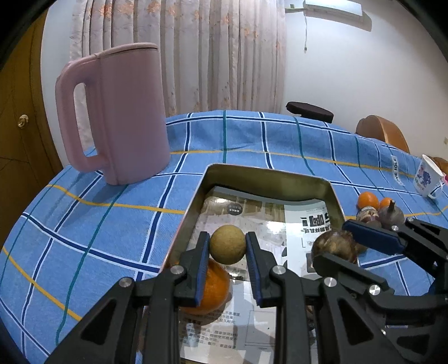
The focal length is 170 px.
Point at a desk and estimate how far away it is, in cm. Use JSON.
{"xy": [112, 224], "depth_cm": 17.9}
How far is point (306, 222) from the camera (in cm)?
18.7
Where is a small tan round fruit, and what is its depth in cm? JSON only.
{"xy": [227, 244], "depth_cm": 10.5}
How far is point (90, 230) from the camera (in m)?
0.17
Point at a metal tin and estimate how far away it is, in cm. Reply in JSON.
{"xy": [333, 197], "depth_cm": 16.5}
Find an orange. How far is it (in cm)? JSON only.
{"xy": [213, 288], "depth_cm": 10.6}
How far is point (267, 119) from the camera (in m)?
0.33
